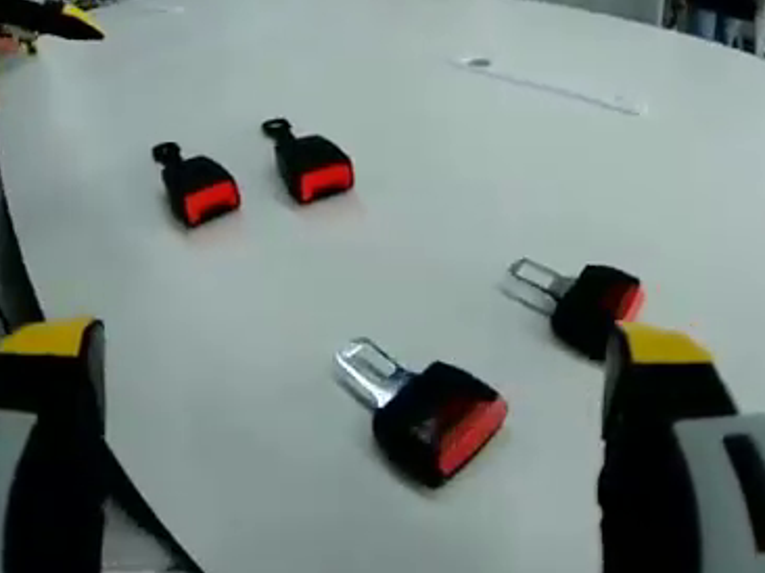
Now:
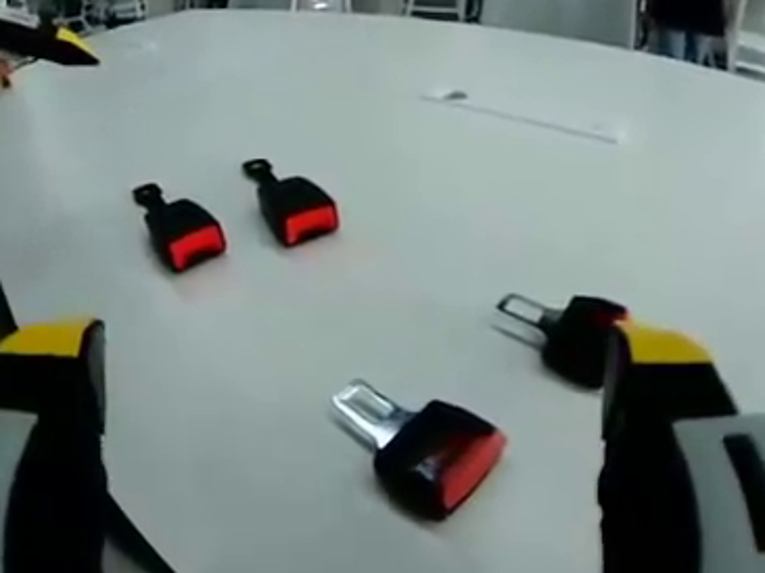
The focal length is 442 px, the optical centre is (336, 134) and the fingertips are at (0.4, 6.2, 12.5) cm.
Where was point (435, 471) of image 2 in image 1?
[434, 435]
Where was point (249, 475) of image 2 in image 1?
[248, 433]
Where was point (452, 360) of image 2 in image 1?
[459, 322]
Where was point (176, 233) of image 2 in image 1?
[192, 188]
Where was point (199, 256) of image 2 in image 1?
[214, 211]
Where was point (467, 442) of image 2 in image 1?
[468, 407]
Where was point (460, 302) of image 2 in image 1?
[472, 265]
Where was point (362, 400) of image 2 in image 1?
[365, 358]
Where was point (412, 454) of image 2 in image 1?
[412, 416]
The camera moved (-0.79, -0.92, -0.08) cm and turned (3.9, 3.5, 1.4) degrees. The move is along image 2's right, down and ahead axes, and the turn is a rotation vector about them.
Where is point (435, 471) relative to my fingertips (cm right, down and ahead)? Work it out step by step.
Match in image 1: (434, 435)
Lens distortion: too large to triangulate
Depth: about 14.3 cm
Right of the camera: about 4.2 cm
Down from the camera: about 14.2 cm
From the fingertips = (right, down, depth) - fingertips = (4.2, 14.2, 14.3) - (0.4, 6.2, 12.5) = (3.8, 8.0, 1.8) cm
If I closed now, would that point be between the fingertips? no
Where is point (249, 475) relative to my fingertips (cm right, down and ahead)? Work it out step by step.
Match in image 1: (248, 433)
Lens distortion: too large to triangulate
Depth: about 16.5 cm
Right of the camera: about -4.3 cm
Down from the camera: about 16.7 cm
From the fingertips = (right, down, depth) - fingertips = (-4.3, 16.7, 16.5) - (0.4, 6.2, 12.5) = (-4.7, 10.5, 4.0) cm
If I closed now, would that point be between the fingertips? no
